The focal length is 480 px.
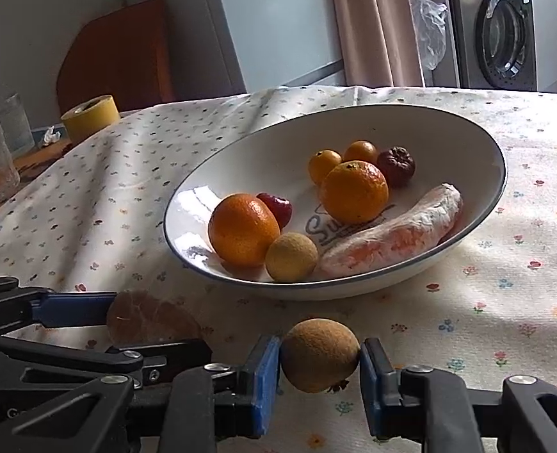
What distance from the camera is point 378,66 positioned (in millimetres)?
1246

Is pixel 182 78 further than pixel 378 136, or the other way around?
pixel 182 78

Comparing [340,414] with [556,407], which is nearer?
[556,407]

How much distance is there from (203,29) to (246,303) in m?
0.984

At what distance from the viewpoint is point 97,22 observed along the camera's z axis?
1.272m

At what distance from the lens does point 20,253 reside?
0.389 meters

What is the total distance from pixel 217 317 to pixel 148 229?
0.135 meters

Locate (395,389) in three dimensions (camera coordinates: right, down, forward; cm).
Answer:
(2.5, 3.5, 9.7)

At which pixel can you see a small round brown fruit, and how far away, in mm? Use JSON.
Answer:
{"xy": [320, 355], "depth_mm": 127}

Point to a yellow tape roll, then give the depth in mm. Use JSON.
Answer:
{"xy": [89, 116], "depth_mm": 600}

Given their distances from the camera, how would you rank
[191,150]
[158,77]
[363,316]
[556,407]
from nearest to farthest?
[556,407] < [363,316] < [191,150] < [158,77]

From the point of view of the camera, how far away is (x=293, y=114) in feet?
1.574

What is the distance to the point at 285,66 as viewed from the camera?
1150 mm

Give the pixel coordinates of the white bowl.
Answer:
[245,188]

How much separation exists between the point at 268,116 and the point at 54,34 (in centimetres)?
112.9

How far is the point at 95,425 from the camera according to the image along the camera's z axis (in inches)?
2.85

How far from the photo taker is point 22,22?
1.168 m

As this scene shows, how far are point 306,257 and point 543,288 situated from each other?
0.122m

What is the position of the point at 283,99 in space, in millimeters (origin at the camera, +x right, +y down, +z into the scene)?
(5, -138, 509)

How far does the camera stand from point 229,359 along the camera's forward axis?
0.229 m
